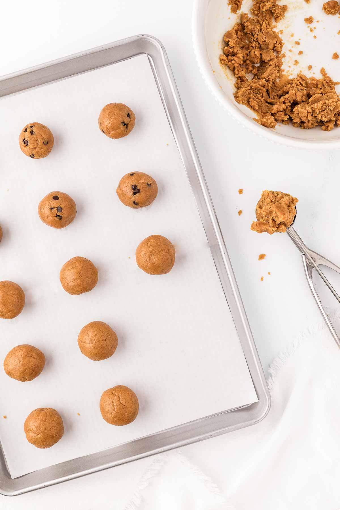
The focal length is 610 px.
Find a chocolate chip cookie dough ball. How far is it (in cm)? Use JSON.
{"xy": [137, 189], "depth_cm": 67.9}
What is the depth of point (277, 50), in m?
0.677
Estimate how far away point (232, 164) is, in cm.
71.8
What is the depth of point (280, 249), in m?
0.719
